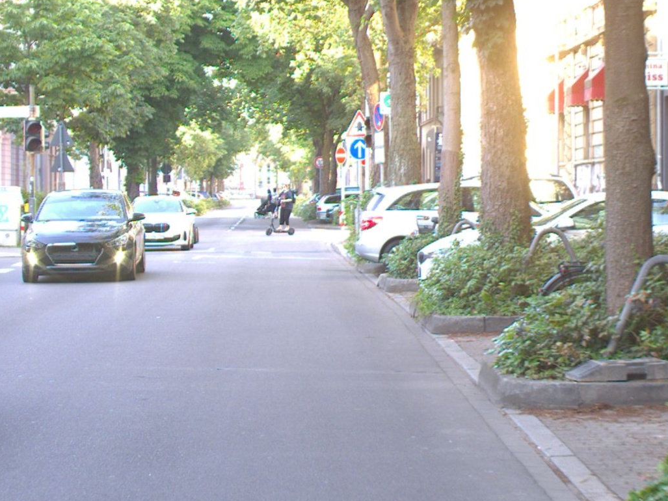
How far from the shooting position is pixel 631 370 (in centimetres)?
1487

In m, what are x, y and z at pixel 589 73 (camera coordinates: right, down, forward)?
(6.91, -4.74, 60.15)

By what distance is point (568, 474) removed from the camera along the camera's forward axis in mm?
12022

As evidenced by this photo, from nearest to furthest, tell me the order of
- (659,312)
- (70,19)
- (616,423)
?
1. (616,423)
2. (659,312)
3. (70,19)

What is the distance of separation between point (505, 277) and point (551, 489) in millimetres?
11255

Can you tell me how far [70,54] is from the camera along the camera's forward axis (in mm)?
57303

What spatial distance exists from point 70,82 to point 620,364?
42687 mm

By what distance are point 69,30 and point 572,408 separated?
144 feet

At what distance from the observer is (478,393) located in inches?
644

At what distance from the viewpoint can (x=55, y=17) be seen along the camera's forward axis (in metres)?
58.0

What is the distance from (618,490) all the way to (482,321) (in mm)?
10428

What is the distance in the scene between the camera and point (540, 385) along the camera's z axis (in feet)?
49.1

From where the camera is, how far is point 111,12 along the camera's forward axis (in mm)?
66381

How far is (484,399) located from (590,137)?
44778mm

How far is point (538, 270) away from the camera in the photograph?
22.4 meters

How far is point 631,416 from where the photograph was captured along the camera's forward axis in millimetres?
14674

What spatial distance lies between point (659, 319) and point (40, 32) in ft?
144

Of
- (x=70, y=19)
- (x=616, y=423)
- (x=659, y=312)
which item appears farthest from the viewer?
(x=70, y=19)

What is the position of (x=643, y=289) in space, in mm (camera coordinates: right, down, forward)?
(2201, 277, 15837)

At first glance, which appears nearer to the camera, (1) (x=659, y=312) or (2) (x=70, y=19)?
(1) (x=659, y=312)

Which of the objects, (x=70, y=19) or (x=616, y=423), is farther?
(x=70, y=19)

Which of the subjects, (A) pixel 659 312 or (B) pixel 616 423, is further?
(A) pixel 659 312

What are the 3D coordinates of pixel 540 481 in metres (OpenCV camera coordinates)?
(1.07, 1.19, 11.60)
